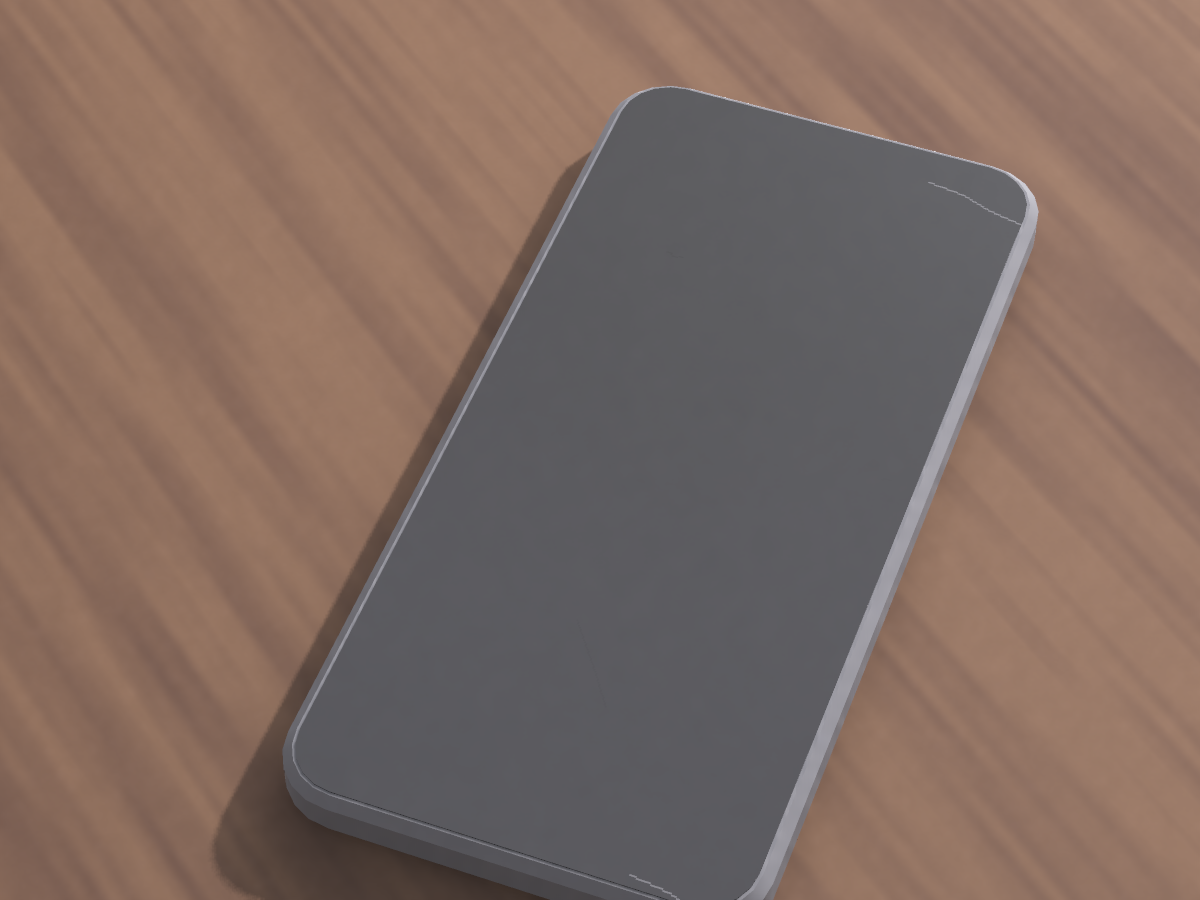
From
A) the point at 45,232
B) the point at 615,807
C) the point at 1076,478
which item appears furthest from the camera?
the point at 45,232

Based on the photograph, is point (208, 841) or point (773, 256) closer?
point (208, 841)

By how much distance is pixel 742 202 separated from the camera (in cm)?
53.4

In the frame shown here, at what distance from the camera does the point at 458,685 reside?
0.47 m

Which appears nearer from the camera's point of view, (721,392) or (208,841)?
(208,841)

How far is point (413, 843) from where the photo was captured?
1.516 feet

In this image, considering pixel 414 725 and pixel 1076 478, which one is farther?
pixel 1076 478

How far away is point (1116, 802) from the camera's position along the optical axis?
47.1 centimetres

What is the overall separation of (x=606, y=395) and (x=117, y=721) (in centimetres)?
9.1

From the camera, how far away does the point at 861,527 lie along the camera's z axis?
1.614 ft

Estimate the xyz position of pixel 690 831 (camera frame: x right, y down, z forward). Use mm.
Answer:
(13, 53, 459)

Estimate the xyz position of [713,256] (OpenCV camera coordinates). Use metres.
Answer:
(0.018, -0.031, 0.527)

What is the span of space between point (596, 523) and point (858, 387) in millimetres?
48

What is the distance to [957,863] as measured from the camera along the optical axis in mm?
465

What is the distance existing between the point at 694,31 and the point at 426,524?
0.400ft

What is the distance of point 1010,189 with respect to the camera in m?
0.54

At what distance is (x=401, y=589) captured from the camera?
1.594 feet

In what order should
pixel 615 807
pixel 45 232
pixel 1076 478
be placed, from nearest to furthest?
pixel 615 807
pixel 1076 478
pixel 45 232

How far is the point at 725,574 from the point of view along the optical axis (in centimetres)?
48.7

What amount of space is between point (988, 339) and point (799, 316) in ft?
0.10

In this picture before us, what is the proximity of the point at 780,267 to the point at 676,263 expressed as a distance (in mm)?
17

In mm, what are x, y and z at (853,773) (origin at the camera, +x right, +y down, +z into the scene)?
(37, 47, 474)

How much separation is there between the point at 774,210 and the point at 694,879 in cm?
12.7
